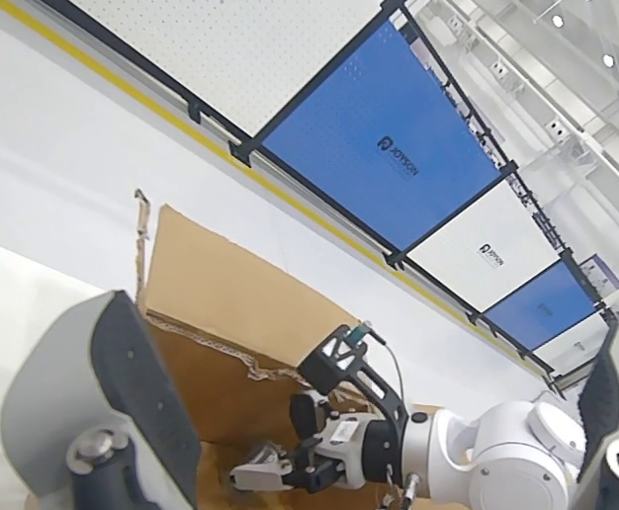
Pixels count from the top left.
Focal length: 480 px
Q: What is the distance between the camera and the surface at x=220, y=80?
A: 2.40 meters.
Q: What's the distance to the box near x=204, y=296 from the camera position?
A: 0.45 meters.
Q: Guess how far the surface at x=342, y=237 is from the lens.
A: 3.14 meters.
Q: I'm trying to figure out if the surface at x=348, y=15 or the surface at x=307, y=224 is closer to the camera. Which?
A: The surface at x=348, y=15.
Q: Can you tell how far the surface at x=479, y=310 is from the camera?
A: 4.26 meters.
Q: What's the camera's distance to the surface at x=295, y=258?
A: 2.47 meters.
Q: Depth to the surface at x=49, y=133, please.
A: 1.67 meters.
